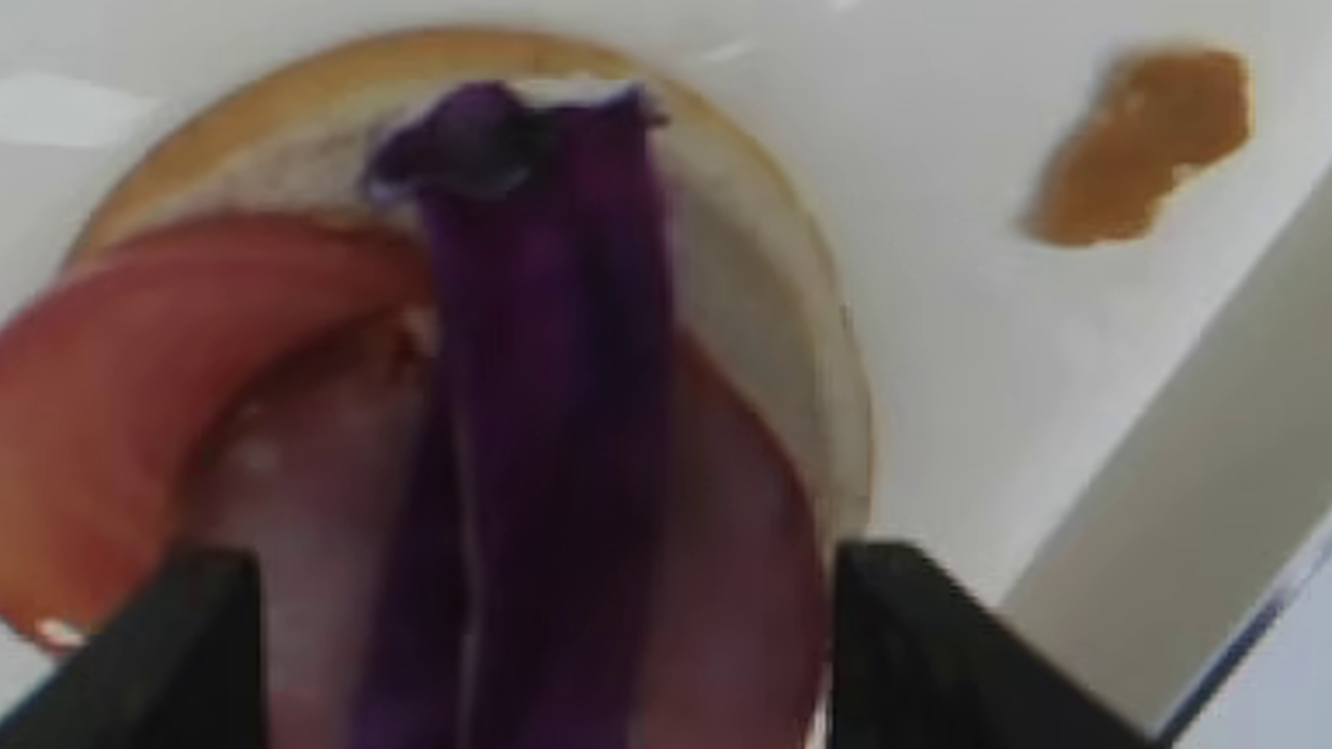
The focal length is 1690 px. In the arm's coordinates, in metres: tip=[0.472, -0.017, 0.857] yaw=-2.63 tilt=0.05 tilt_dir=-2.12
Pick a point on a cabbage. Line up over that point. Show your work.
Cabbage: pixel (518, 563)
Going straight down, the gripper lands at: (536, 528)
Error right in the image ≈ -0.002 m
Error up in the image ≈ -0.003 m
Image right, in the arm's axes = (cos(yaw), sin(yaw)) = (cos(-2.63), sin(-2.63)) = (-0.872, -0.490)
Image up, in the arm's axes = (-sin(yaw), cos(yaw)) = (0.490, -0.872)
Move = error right × image right + error up × image up = -0.002 × (-0.872, -0.490) + (-0.003) × (0.490, -0.872) = (0.000, 0.004) m
New position = tip + move = (0.472, -0.017) + (0.000, 0.004) = (0.472, -0.013) m
Distance to move = √(0.000² + 0.004²) = 0.004 m
Lined up before moving (within 0.02 m)? 0.004 < 0.02, so yes
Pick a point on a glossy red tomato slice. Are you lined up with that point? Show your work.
Glossy red tomato slice: pixel (102, 445)
Going straight down, the gripper lands at: (536, 528)
Error right in the image ≈ -0.040 m
Error up in the image ≈ -0.003 m
Image right, in the arm's axes = (cos(yaw), sin(yaw)) = (cos(-2.63), sin(-2.63)) = (-0.872, -0.490)
Image up, in the arm's axes = (-sin(yaw), cos(yaw)) = (0.490, -0.872)
Move = error right × image right + error up × image up = -0.040 × (-0.872, -0.490) + (-0.003) × (0.490, -0.872) = (0.033, 0.022) m
New position = tip + move = (0.472, -0.017) + (0.033, 0.022) = (0.505, 0.005) m
Distance to move = √(0.033² + 0.022²) = 0.040 m
Lined up (within 0.02 m)? 0.040 ≥ 0.02, so no
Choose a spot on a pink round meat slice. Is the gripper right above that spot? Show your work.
Pink round meat slice: pixel (730, 605)
Going straight down, the gripper lands at: (536, 528)
Error right in the image ≈ 0.018 m
Error up in the image ≈ -0.016 m
Image right, in the arm's axes = (cos(yaw), sin(yaw)) = (cos(-2.63), sin(-2.63)) = (-0.872, -0.490)
Image up, in the arm's axes = (-sin(yaw), cos(yaw)) = (0.490, -0.872)
Move = error right × image right + error up × image up = 0.018 × (-0.872, -0.490) + (-0.016) × (0.490, -0.872) = (-0.024, 0.005) m
New position = tip + move = (0.472, -0.017) + (-0.024, 0.005) = (0.448, -0.012) m
Distance to move = √((-0.024)² + 0.005²) = 0.025 m
Lined up (within 0.02 m)? 0.025 ≥ 0.02, so no
